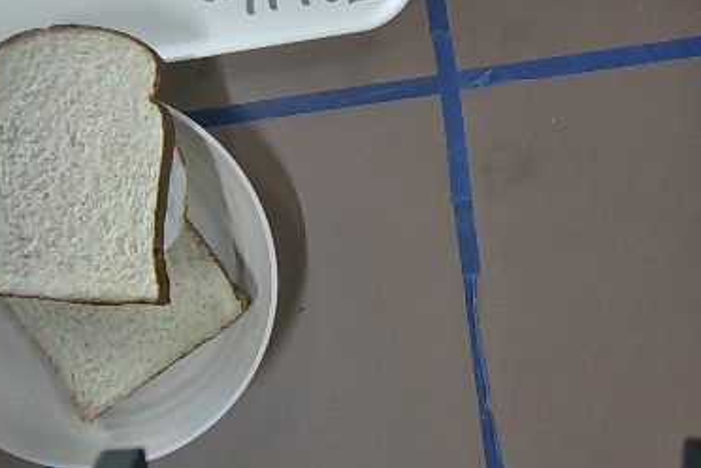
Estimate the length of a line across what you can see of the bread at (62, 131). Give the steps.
Actual span ≈ 13.3 cm
Edge pixels: (58, 298), (66, 26)
Span in pixels = √((66 − 58)² + (298 − 26)²) = 272 px
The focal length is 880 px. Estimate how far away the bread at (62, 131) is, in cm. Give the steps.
Depth = focal length × actual span ÷ span in pixels = 880 × 13.3 ÷ 272 = 43.0 cm
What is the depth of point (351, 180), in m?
0.466
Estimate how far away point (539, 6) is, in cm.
44.8
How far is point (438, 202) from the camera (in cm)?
46.3
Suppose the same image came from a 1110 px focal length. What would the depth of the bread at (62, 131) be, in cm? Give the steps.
Depth = focal length × actual span ÷ span in pixels = 1110 × 13.3 ÷ 272 = 54.3 cm
